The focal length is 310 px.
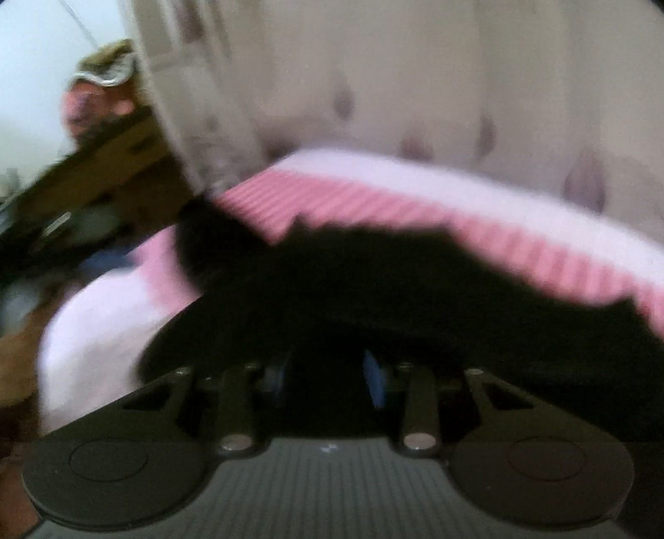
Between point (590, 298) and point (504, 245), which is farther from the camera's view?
point (504, 245)

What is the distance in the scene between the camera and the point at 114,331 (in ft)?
0.89

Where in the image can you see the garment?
[374, 290]

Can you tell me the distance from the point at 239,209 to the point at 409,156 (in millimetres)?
257

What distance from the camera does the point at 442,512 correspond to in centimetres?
3.6

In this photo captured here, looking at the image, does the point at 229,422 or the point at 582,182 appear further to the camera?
the point at 582,182

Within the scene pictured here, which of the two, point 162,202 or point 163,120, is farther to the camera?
point 162,202

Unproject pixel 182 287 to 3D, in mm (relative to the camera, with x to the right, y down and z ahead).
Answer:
(-155, 18, 297)

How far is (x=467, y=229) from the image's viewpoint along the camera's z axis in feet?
0.93

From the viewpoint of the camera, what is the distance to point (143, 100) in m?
0.71

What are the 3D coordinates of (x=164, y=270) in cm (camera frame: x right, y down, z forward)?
(-19.9, 0.1, 33.3)

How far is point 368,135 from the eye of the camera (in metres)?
0.47

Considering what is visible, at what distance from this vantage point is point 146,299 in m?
0.30

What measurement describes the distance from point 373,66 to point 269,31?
0.20 m

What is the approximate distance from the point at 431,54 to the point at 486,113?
98mm

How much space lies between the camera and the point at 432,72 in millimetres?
316

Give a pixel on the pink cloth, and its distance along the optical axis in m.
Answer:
[374,207], 0.344 m

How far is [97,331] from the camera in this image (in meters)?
0.28

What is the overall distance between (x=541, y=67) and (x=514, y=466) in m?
0.35
